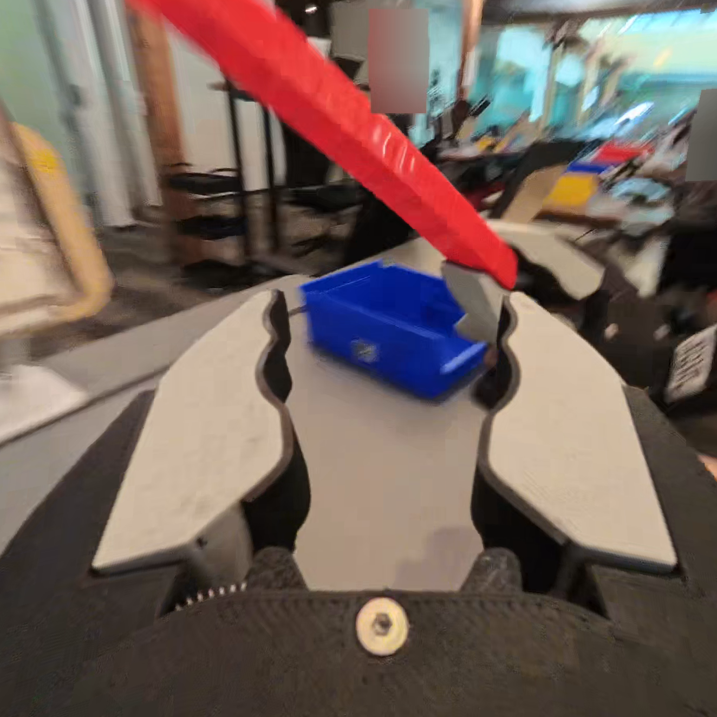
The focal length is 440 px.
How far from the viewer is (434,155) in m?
4.00

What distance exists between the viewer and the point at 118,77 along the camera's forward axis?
4.01 m

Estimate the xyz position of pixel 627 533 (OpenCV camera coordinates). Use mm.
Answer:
(39, 25, 62)

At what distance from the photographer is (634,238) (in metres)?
1.41

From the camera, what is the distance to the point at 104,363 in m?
0.70

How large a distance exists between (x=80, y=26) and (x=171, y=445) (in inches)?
185.91

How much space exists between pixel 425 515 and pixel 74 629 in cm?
42.5

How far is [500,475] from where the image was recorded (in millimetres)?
72

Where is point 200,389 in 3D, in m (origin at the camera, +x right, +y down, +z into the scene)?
(-0.031, 0.006, 0.092)

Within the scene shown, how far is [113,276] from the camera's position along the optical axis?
10.114 ft

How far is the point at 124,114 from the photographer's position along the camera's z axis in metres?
4.17

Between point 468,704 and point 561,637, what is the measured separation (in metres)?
0.01

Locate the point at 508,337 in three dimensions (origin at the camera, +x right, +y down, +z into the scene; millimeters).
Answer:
(37, -6, 103)

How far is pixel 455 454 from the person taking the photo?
20.65 inches

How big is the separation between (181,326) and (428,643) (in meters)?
0.84

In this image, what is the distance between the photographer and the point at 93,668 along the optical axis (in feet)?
0.17
